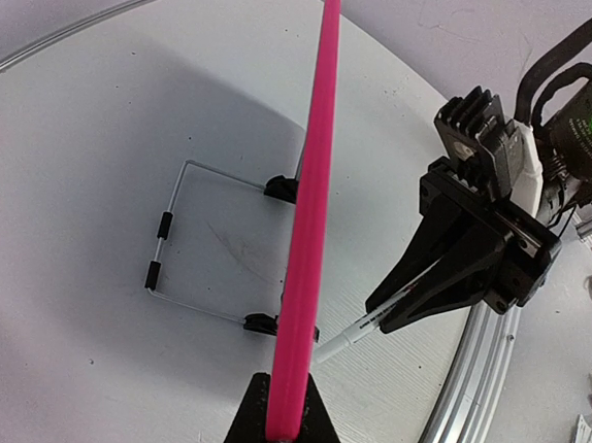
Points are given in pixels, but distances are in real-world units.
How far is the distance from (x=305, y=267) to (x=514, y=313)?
556 mm

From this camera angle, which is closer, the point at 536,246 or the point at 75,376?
the point at 536,246

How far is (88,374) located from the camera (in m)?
0.252

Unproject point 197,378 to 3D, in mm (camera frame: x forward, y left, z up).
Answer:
(291, 89, -144)

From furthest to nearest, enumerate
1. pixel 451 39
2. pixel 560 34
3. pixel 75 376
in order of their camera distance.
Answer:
1. pixel 451 39
2. pixel 560 34
3. pixel 75 376

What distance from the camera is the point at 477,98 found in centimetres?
12.5

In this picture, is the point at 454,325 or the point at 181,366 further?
the point at 454,325

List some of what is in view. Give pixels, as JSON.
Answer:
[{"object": "wire stand", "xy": [165, 225]}]

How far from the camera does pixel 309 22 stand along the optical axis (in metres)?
0.622

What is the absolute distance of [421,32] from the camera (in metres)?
0.656

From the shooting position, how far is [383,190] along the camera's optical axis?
48.2 centimetres

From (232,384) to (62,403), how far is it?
0.159m

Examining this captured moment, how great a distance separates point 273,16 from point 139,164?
415 millimetres

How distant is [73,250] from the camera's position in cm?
29.1

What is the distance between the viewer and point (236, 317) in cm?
33.0

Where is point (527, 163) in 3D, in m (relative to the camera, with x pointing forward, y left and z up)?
(0.148, -0.116, 0.028)

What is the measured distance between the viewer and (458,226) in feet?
0.619

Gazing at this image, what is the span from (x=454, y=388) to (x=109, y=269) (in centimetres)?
41.8
